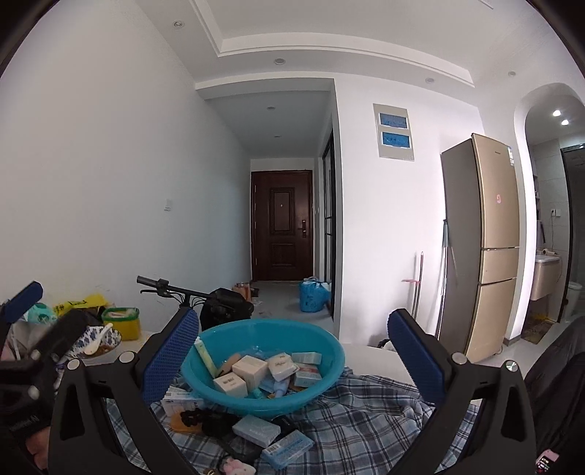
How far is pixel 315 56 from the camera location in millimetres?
1320

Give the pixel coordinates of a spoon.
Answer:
[91, 349]

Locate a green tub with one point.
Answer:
(121, 322)

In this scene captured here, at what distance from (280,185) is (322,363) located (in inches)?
161.98

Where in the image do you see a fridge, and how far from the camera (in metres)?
(483, 262), 1.123 metres

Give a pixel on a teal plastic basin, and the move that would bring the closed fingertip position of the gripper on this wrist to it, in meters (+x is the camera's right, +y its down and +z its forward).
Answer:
[329,351], offset (0.084, 0.204, 0.330)

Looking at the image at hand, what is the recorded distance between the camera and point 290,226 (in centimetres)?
435.5

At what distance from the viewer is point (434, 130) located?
152.9 centimetres

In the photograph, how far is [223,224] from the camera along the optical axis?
107.31 inches

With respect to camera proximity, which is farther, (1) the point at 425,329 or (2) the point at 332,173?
(2) the point at 332,173

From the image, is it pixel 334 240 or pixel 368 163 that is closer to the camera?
pixel 368 163

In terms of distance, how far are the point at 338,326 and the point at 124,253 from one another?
162.5cm

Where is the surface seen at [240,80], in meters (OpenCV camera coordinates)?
(-0.456, -1.455, 1.566)

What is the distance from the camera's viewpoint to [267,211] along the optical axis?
14.255ft

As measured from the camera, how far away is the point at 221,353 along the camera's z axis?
0.500 metres

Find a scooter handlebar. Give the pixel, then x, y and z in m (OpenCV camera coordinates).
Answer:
[172, 289], at (-0.517, 0.195, 0.866)

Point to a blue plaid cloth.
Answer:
(366, 420)

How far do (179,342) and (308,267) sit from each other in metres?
4.350

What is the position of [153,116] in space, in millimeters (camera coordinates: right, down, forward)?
(-894, -828, 1082)

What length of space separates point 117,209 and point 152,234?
1.235 feet

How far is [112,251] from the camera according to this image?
868 mm

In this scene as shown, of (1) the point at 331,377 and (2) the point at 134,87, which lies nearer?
(1) the point at 331,377

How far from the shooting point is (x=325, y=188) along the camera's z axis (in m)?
3.279
